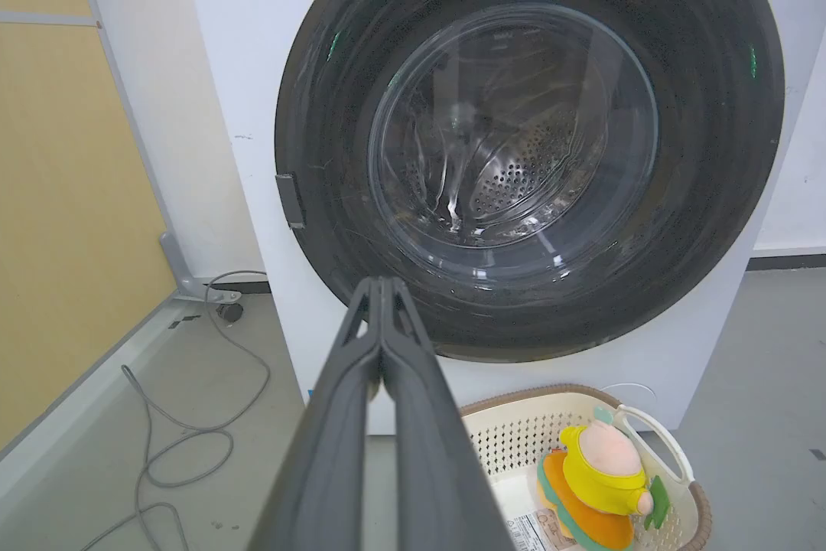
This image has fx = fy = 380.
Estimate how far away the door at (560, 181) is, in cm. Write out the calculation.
Physical span ~ 48.6 cm
Endpoints: (277, 181), (766, 181)
Span in pixels = 766 - 277 = 489 px
Depth = focal length * physical span / span in pixels = 380 * 48.6 / 489 = 37.8 cm
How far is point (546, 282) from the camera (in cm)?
47.1
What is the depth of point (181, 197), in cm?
104.9
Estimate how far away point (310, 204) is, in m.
0.418
